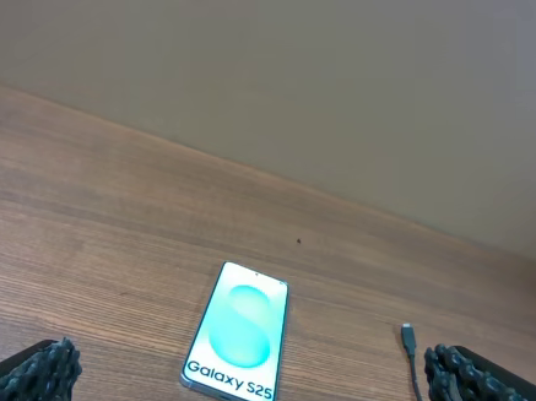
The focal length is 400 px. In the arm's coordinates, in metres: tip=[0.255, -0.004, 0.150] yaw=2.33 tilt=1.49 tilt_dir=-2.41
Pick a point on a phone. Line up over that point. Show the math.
Phone: pixel (231, 363)
Where the gripper would land: below the picture
Offset right in the picture ≈ 0.040 m
Offset up in the picture ≈ 0.132 m
Picture right, in the arm's axes = (cos(yaw), sin(yaw)) = (cos(2.33), sin(2.33)) = (-0.688, 0.725)
Picture up, in the arm's axes = (-sin(yaw), cos(yaw)) = (-0.725, -0.688)
Move = offset right · picture right + offset up · picture up = 0.040 · (-0.688, 0.725) + 0.132 · (-0.725, -0.688) = (-0.123, -0.062) m
New position = tip + move = (0.255, -0.004) + (-0.123, -0.062) = (0.132, -0.066) m
Length of the move = √((-0.123)² + (-0.062)²) = 0.138 m
Lined up to begin with (within 0.02 m)? 0.138 ≥ 0.02, so no
